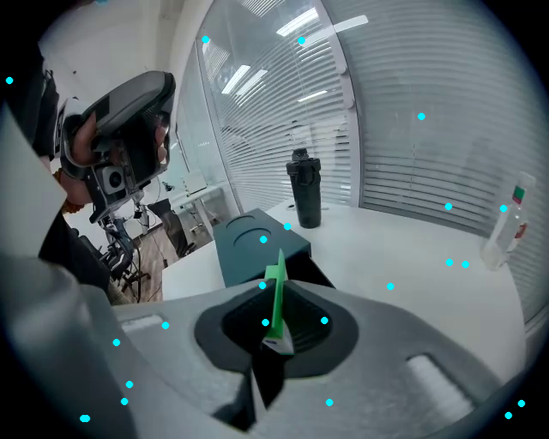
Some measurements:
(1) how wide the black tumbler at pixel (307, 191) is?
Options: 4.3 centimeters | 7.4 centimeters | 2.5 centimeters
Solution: 7.4 centimeters
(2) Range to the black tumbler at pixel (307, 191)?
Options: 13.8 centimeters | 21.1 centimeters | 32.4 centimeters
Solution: 32.4 centimeters
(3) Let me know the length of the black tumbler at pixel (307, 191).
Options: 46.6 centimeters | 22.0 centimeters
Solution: 22.0 centimeters
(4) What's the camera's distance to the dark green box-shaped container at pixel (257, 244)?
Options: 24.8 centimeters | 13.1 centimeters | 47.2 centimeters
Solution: 24.8 centimeters
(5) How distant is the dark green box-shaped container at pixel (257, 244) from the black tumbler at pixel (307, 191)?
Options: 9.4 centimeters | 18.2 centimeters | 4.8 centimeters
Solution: 18.2 centimeters
